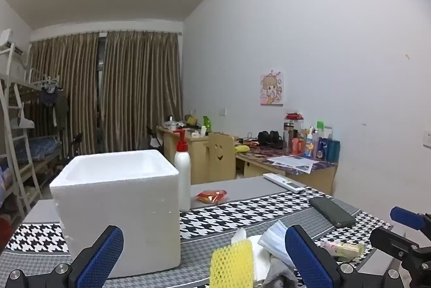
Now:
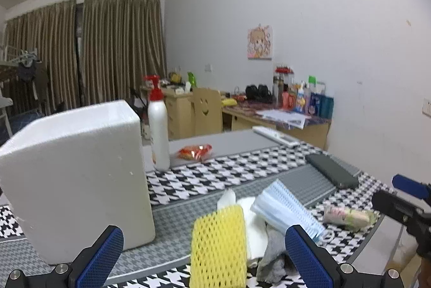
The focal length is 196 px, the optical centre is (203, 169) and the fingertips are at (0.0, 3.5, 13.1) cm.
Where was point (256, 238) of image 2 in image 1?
[261, 266]
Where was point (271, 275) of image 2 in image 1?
out of view
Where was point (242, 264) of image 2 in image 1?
[249, 282]
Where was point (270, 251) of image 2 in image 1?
[272, 273]
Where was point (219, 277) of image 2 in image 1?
out of view
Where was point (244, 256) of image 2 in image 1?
[252, 277]
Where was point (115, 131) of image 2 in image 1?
[161, 181]
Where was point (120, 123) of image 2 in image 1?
[166, 175]
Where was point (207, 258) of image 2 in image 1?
[223, 278]
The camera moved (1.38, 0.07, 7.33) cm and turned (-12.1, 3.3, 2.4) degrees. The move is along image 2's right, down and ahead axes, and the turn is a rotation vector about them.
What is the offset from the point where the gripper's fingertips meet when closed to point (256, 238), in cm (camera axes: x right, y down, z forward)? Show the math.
In image 1: (261, 266)
Lens distortion: too large to triangulate
Estimated depth ≈ 23.2 cm
Right of the camera ≈ 6.7 cm
Down from the camera ≈ 8.8 cm
Offset = (right, down, depth) - fingertips = (6.7, 8.8, 23.2) - (0.0, 3.5, 13.1) = (6.7, 5.3, 10.1) cm
Would closing now pinch that exact spot? no
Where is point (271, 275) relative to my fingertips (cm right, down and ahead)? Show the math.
In image 1: out of view, so can't triangulate
Estimated depth ≈ 18.0 cm
Right of the camera ≈ 7.4 cm
Down from the camera ≈ 11.4 cm
Offset = (right, down, depth) - fingertips = (7.4, 11.4, 18.0) - (0.0, 3.5, 13.1) = (7.4, 7.9, 4.9) cm
Would closing now pinch that exact spot? no
